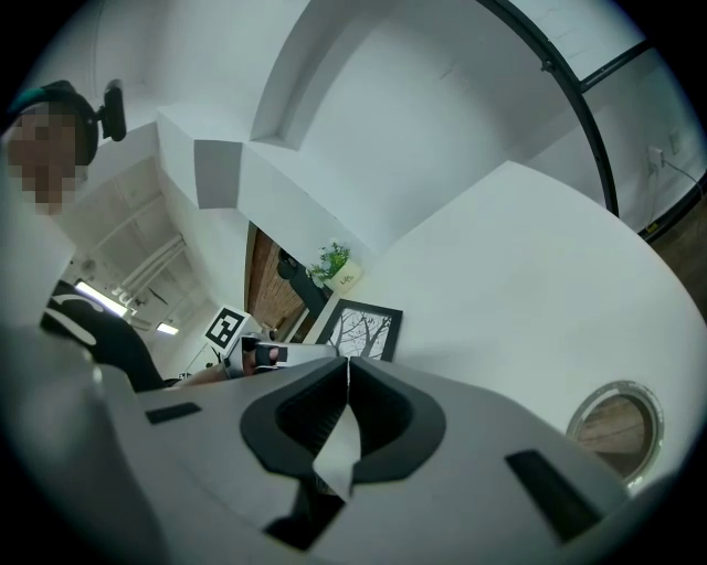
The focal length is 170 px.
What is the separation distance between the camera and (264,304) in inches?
92.33

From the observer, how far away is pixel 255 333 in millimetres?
211

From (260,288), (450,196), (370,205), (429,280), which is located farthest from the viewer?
(260,288)

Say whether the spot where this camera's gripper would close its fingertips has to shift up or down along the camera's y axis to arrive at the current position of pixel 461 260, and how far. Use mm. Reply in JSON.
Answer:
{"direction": "up", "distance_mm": 81}

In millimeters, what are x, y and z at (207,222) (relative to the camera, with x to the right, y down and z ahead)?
(-1335, -522, 1205)

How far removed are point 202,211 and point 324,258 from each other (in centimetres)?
142.2

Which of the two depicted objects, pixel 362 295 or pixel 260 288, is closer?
pixel 362 295

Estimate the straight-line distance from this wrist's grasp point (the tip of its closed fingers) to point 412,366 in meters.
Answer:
0.12

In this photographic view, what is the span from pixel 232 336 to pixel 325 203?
21.22 inches

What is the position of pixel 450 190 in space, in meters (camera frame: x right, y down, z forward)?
(0.351, -0.321, 0.513)

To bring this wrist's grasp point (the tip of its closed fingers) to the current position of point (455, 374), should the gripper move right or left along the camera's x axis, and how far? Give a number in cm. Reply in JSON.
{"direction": "right", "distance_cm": 10.3}

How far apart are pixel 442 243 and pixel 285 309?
85.32 inches

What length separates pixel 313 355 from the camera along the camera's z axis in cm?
19.8

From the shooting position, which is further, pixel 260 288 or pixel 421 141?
pixel 260 288

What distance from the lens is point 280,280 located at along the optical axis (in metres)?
1.61

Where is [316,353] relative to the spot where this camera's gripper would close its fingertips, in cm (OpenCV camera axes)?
(-3.9, 4.2, 9.3)

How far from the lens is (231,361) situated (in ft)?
0.54

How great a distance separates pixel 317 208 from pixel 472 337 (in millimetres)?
612

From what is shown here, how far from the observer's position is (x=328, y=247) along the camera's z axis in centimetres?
58.3

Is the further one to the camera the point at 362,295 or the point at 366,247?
the point at 366,247

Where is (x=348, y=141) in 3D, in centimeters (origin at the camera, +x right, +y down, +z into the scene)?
(-1.6, -52.5, 53.3)

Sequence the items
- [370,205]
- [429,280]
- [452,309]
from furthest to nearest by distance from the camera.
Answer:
[370,205]
[429,280]
[452,309]

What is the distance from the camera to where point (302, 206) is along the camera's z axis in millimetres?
618

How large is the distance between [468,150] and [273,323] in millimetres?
3439

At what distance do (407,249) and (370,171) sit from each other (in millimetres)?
380

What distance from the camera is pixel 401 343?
0.22m

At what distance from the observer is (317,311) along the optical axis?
3.618 ft
